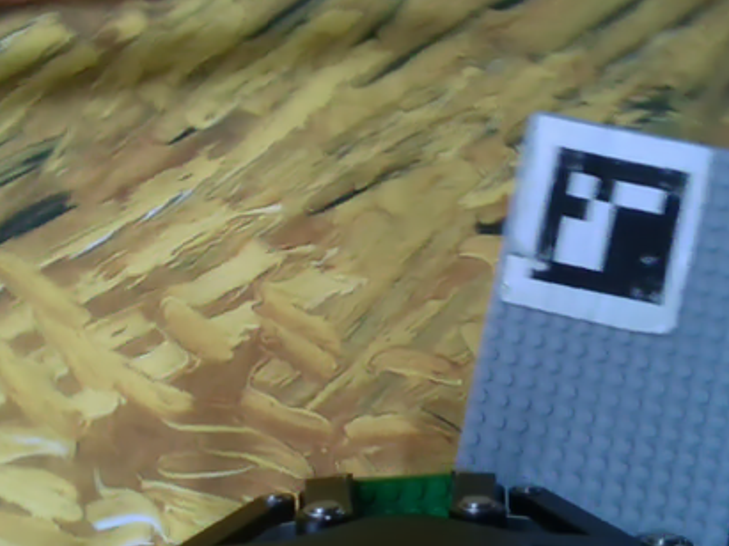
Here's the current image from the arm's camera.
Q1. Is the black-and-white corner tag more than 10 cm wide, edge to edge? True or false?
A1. False

